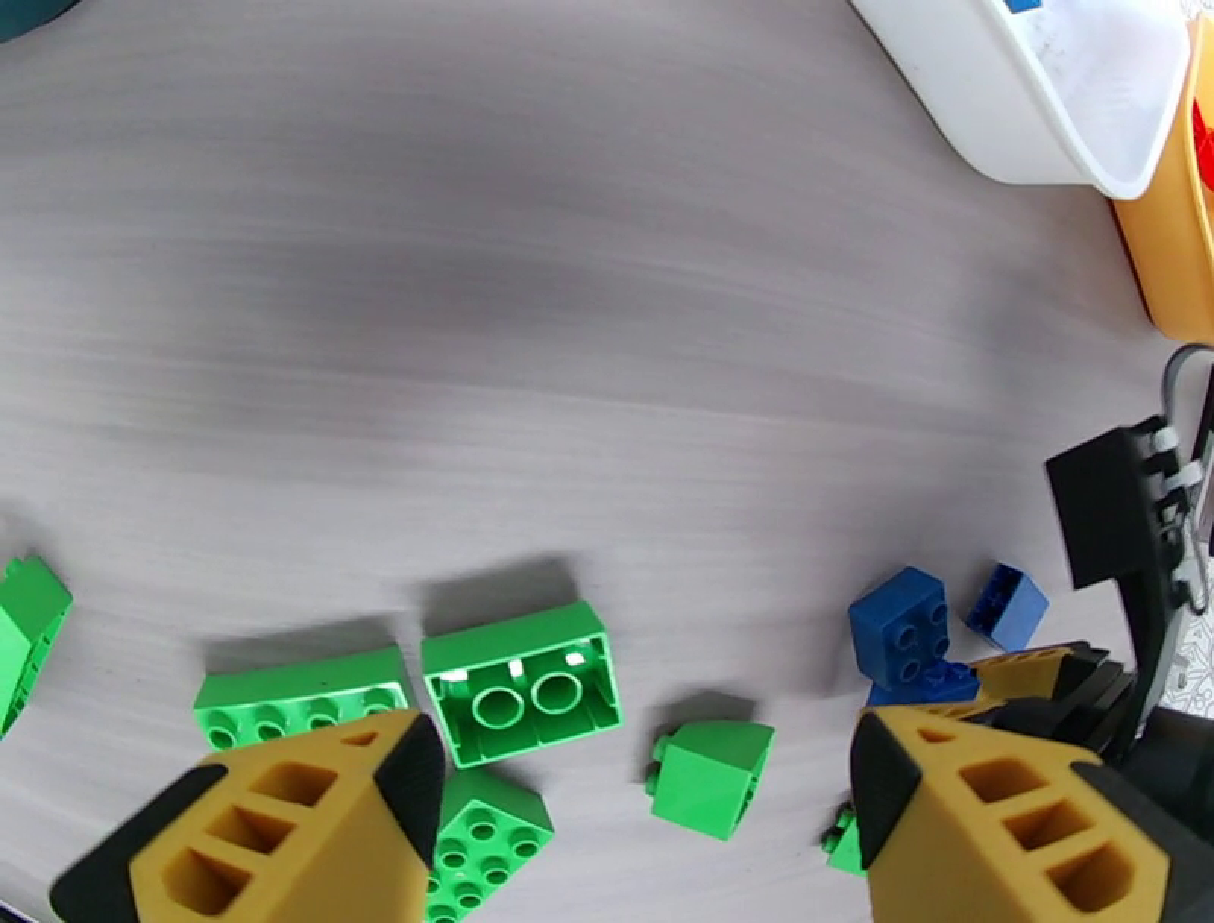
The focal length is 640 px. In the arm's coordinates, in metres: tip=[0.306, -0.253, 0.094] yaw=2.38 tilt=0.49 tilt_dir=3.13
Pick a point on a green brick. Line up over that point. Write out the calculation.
Green brick: at (524, 683)
Spot straight below the gripper: (521, 581)
Gap right in the picture ≈ -0.003 m
Gap up in the picture ≈ -0.025 m
Picture right, in the arm's axes = (cos(yaw), sin(yaw)) = (cos(2.38), sin(2.38)) = (-0.724, 0.690)
Picture up, in the arm's axes = (-sin(yaw), cos(yaw)) = (-0.690, -0.724)
Move = gap right × picture right + gap up × picture up = -0.003 × (-0.724, 0.690) + (-0.025) × (-0.690, -0.724) = (0.019, 0.016) m
New position = tip + move = (0.306, -0.253) + (0.019, 0.016) = (0.325, -0.237) m
Distance to move = √(0.019² + 0.016²) = 0.025 m
Lined up before moving (within 0.02 m)? 0.025 ≥ 0.02, so no
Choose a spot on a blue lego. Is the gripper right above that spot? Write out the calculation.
Blue lego: at (1009, 611)
Spot straight below the gripper: (521, 581)
Gap right in the picture ≈ 0.198 m
Gap up in the picture ≈ -0.042 m
Picture right, in the arm's axes = (cos(yaw), sin(yaw)) = (cos(2.38), sin(2.38)) = (-0.724, 0.690)
Picture up, in the arm's axes = (-sin(yaw), cos(yaw)) = (-0.690, -0.724)
Move = gap right × picture right + gap up × picture up = 0.198 × (-0.724, 0.690) + (-0.042) × (-0.690, -0.724) = (-0.114, 0.167) m
New position = tip + move = (0.306, -0.253) + (-0.114, 0.167) = (0.192, -0.086) m
Distance to move = √((-0.114)² + 0.167²) = 0.202 m
Lined up (within 0.02 m)? 0.202 ≥ 0.02, so no
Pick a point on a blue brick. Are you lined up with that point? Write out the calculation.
Blue brick: at (900, 623)
Spot straight below the gripper: (521, 581)
Gap right in the picture ≈ 0.123 m
Gap up in the picture ≈ -0.028 m
Picture right, in the arm's axes = (cos(yaw), sin(yaw)) = (cos(2.38), sin(2.38)) = (-0.724, 0.690)
Picture up, in the arm's axes = (-sin(yaw), cos(yaw)) = (-0.690, -0.724)
Move = gap right × picture right + gap up × picture up = 0.123 × (-0.724, 0.690) + (-0.028) × (-0.690, -0.724) = (-0.070, 0.105) m
New position = tip + move = (0.306, -0.253) + (-0.070, 0.105) = (0.236, -0.148) m
Distance to move = √((-0.070)² + 0.105²) = 0.126 m
Lined up (within 0.02 m)? 0.126 ≥ 0.02, so no
